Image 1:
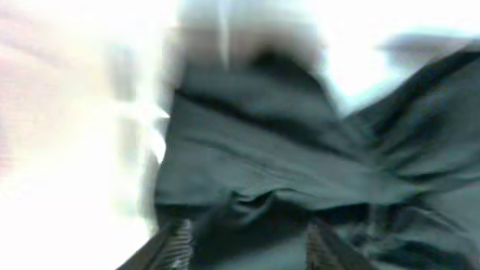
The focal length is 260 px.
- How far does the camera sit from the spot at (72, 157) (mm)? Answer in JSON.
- {"value_mm": 196}
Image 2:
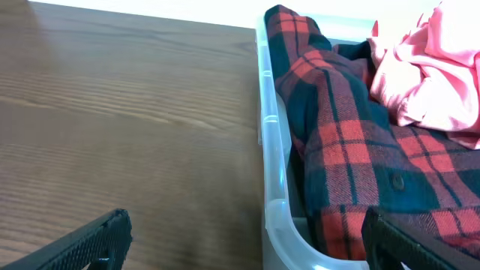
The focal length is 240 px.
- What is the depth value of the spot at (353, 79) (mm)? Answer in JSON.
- {"value_mm": 173}
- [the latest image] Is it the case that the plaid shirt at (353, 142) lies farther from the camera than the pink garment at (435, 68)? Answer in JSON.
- {"value": false}
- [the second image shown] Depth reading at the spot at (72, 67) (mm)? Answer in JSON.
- {"value_mm": 399}
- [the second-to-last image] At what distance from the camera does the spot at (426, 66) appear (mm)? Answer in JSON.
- {"value_mm": 200}
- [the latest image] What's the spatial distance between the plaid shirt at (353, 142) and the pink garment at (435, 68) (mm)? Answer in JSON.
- {"value_mm": 94}
